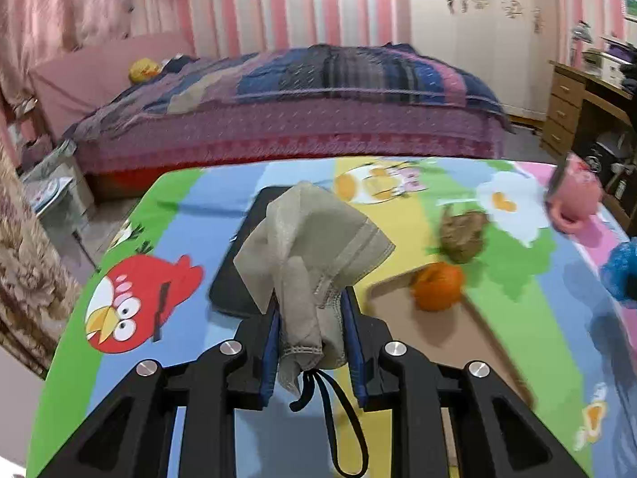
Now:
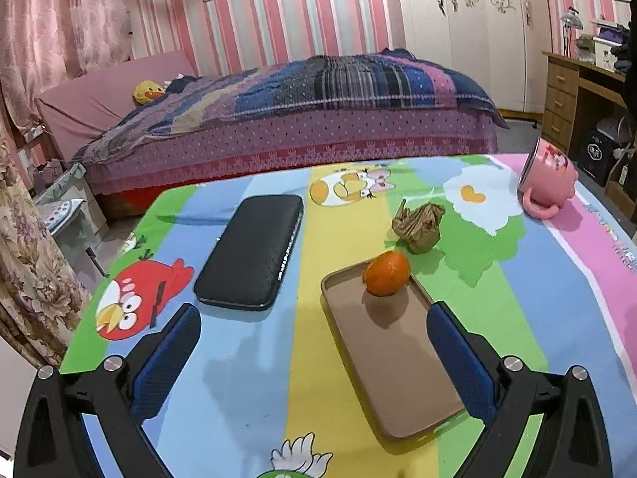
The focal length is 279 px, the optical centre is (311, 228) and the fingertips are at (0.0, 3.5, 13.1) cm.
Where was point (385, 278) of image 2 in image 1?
[442, 293]
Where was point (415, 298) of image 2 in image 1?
[466, 316]
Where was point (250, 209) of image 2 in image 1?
[271, 200]
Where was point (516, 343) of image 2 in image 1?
[556, 362]
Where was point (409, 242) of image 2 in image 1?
[454, 251]
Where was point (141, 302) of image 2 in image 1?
[140, 307]
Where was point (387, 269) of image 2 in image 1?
[445, 283]
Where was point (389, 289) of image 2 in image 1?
[443, 305]
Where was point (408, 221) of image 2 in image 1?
[457, 229]
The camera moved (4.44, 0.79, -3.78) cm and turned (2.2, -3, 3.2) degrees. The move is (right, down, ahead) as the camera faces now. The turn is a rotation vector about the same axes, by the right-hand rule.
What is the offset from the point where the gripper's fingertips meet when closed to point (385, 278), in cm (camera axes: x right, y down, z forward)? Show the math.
Match in image 1: (442, 293)
Lens distortion: too large to triangulate
Depth by eye ≈ 20.3 cm
Right of the camera ≈ 5.6 cm
Down from the camera ≈ 3.8 cm
Offset = (right, down, depth) - fingertips = (5.6, 3.8, 20.3) - (0.0, 3.5, 13.1) = (5.6, 0.3, 7.2) cm
Between the fingers? no
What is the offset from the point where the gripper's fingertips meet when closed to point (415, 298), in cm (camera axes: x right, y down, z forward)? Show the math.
Match in image 1: (466, 316)
Lens distortion: too large to triangulate
Depth by eye ≈ 21.0 cm
Right of the camera ≈ 8.4 cm
Down from the camera ≈ 5.7 cm
Offset = (right, down, depth) - fingertips = (8.4, 5.7, 21.0) - (0.0, 3.5, 13.1) = (8.4, 2.2, 7.9) cm
Between the fingers? no
